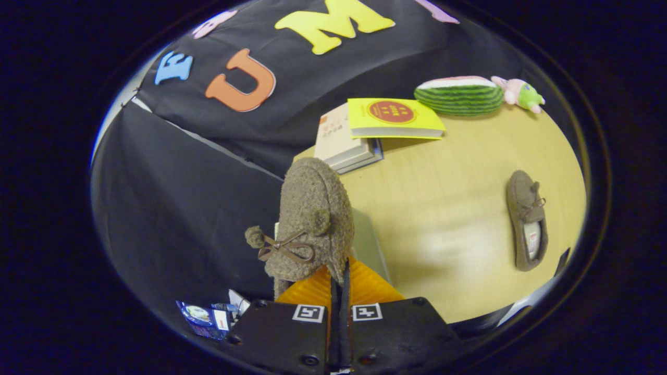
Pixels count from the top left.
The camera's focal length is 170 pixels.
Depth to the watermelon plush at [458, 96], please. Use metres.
0.291
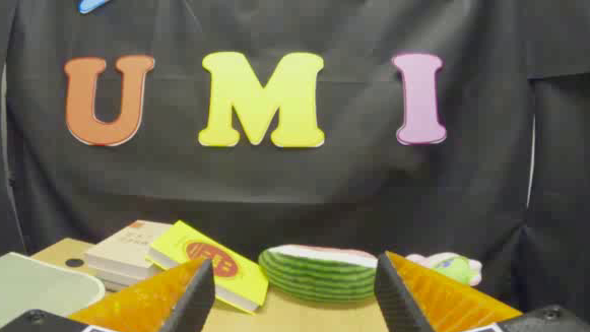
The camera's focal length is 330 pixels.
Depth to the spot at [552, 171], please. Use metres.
0.789
